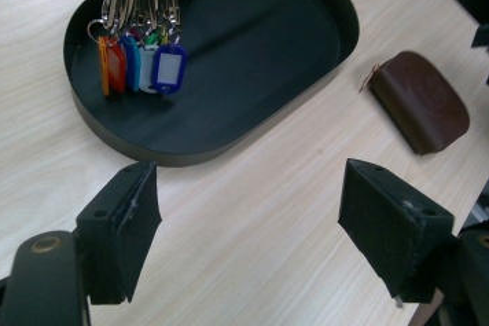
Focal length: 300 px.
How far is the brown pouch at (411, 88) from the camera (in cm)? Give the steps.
Real size ≈ 10.3 cm
Edges: (390, 59), (450, 143)
Apparent size = √((450 - 390)² + (143 - 59)²) = 103 px
Distance = focal length × real size / apparent size = 300 × 10.3 / 103 = 30.0 cm
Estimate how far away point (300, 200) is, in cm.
24.9
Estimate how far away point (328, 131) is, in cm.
28.4
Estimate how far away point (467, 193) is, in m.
0.314
